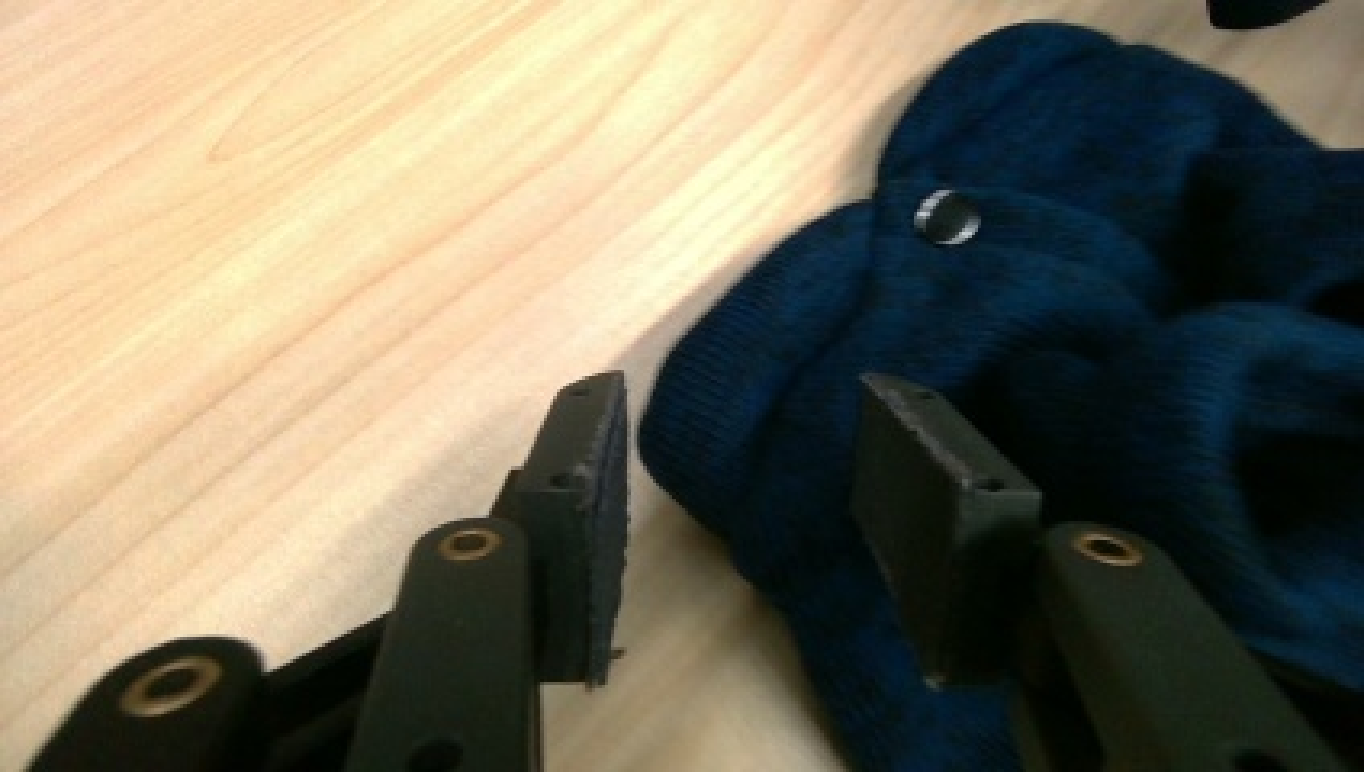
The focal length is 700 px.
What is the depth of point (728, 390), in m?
0.130
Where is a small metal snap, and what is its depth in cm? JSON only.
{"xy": [947, 217], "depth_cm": 14.3}
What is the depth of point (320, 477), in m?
0.139
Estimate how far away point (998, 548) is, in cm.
7.2
